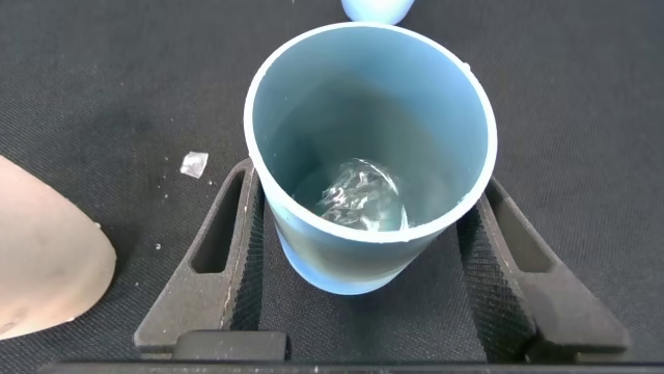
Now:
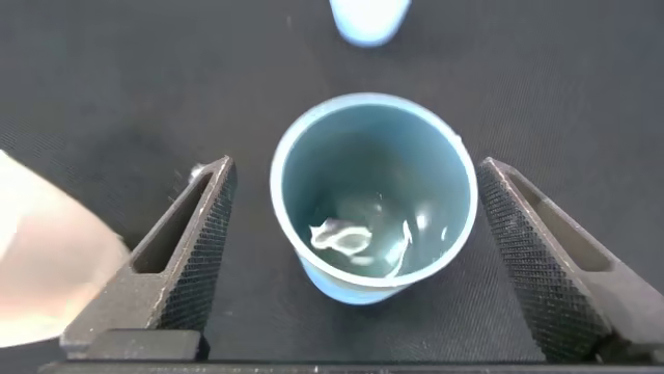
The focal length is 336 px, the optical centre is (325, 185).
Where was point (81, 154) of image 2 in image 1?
[63, 135]
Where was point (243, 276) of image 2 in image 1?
hidden
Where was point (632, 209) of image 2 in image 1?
[655, 212]
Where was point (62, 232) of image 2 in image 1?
[26, 218]
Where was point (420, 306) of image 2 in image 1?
[424, 311]
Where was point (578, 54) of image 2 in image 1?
[599, 45]
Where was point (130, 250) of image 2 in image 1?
[111, 240]
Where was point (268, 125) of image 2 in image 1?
hidden
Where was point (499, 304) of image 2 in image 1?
hidden
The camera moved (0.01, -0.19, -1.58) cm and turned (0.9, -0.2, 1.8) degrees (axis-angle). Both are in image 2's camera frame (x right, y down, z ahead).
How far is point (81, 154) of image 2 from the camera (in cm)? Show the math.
In image 1: (63, 135)
Lens distortion: small
With the camera's turn undone = (63, 135) rotated by (-0.9, 0.2, -1.8) degrees = (64, 149)
Parallax in x = 64 − 81 = -17 px
Pixels from centre = 64 − 325 = -261 px
Depth = (focal length × move right − pixels from centre × move ahead) / parallax = (336 × 0.01 − (-261) × (-1.58)) / (-17) = (3.36 − 412.38) / (-17) = -409.02 / (-17) = 24.1 cm
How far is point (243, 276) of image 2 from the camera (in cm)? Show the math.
In image 1: hidden, so can't triangulate
Depth ≈ 19.9 cm
